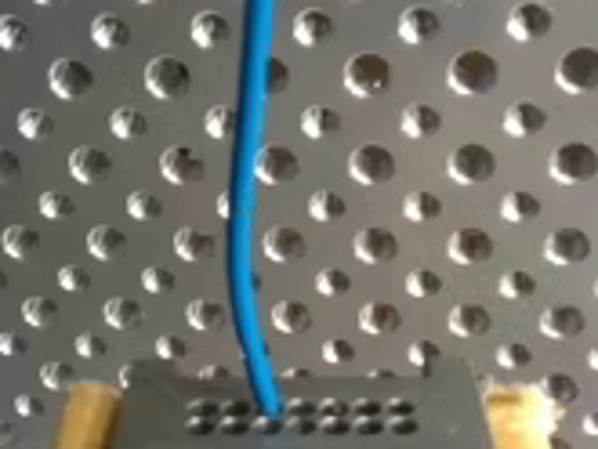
Measured in 3D, the distance from the point at <331, 121> to the point at <59, 222> is 6.6 cm.
In this image, the depth of the point at <30, 45> is roughly 21.8 cm.
The point at <117, 331> and the point at <306, 200> sit about 6.0 cm from each other.
Between the point at <117, 331> and the point at <436, 114>, the one lying at greater depth is the point at <117, 331>.
